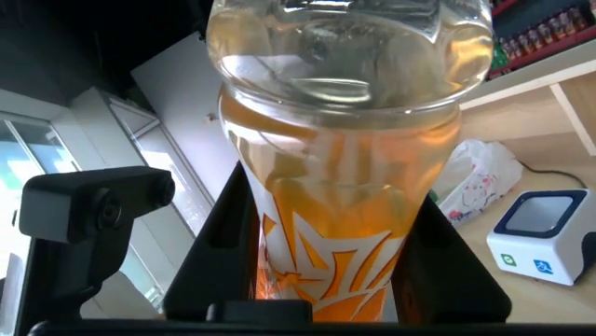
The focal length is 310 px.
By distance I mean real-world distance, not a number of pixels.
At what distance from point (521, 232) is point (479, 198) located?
0.235m

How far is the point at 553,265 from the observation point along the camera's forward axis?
305 millimetres

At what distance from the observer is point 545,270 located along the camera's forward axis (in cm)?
31.5

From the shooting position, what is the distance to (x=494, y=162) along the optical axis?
22.68 inches

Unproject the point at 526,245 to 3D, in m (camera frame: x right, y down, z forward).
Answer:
(0.237, 0.079, 0.317)

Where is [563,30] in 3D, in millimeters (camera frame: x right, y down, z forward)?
(1588, -833, 1824)

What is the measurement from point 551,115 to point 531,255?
0.480 m

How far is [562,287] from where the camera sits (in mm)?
309

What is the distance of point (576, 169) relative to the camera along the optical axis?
1.585 ft

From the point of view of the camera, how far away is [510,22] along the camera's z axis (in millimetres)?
2144

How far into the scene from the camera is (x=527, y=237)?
319 mm

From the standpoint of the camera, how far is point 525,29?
2089 mm

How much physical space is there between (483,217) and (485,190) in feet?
0.206

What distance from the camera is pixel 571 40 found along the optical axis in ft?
5.914

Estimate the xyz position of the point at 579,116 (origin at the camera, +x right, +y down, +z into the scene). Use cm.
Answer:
(45.4, -8.6, 49.2)
